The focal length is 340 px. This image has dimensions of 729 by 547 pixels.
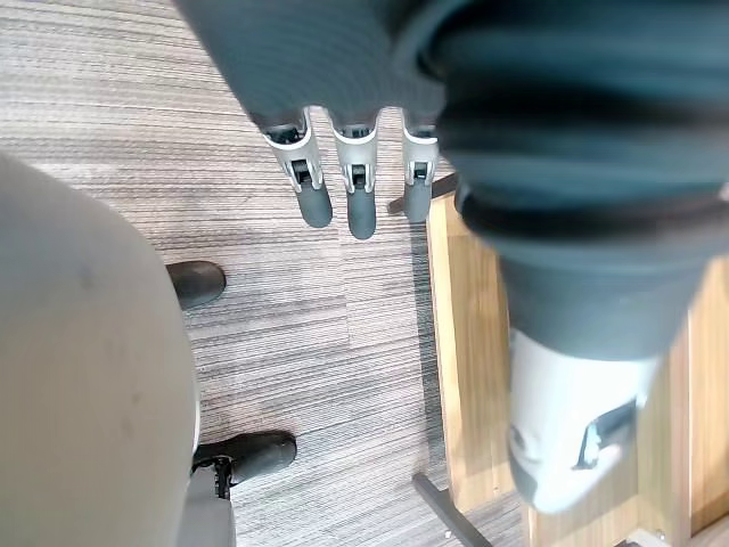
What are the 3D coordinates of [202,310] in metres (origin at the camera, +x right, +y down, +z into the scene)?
(-0.248, 0.042, 0.489)

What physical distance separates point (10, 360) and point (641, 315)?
145mm

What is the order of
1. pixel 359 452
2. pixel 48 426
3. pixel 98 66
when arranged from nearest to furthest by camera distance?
pixel 48 426 < pixel 98 66 < pixel 359 452

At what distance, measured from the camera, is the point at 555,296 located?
5.0cm

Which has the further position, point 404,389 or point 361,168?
point 404,389

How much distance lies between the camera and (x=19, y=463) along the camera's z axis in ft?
0.282

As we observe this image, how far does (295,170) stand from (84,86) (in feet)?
1.623

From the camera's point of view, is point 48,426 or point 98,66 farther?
point 98,66

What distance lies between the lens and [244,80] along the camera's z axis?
65mm

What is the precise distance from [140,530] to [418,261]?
545 millimetres

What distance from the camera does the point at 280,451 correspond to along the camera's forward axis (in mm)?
516

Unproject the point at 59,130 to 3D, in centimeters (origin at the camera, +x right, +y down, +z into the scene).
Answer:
(-38.9, -18.5, 41.9)

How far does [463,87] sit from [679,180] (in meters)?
0.028

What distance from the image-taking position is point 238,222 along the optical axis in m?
0.502

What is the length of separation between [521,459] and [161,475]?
0.440ft

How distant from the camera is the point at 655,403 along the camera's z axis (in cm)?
29.0

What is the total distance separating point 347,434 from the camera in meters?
0.581

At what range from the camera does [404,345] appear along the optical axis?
24.40 inches

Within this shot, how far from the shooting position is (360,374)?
0.586 meters

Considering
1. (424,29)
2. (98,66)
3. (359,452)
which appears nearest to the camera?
(424,29)

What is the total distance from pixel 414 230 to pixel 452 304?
159mm

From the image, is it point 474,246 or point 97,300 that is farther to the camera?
point 474,246

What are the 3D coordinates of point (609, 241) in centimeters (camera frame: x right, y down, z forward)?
(2.8, -0.5, 4.2)
